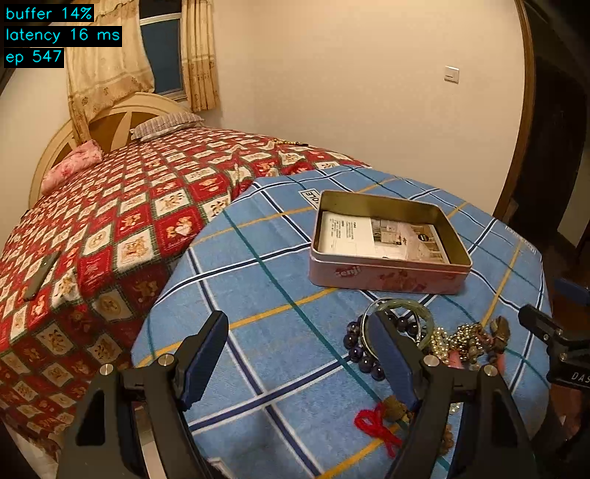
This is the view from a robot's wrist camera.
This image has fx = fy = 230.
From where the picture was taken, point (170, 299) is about 22.8 centimeters away.
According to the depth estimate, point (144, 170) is 68.5 centimeters from the camera.
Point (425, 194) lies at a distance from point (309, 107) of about 162.7 centimeters.
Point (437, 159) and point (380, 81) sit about 62.5 centimeters from each other.
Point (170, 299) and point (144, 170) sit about 73.9 centimeters from each other.
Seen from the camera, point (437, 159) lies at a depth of 108.5 centimeters.
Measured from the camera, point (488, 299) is 22.2 centimeters away.
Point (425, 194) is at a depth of 42.2 centimeters.
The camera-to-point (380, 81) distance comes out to 107.0 centimeters.
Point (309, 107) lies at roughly 160.8 centimeters from the camera.
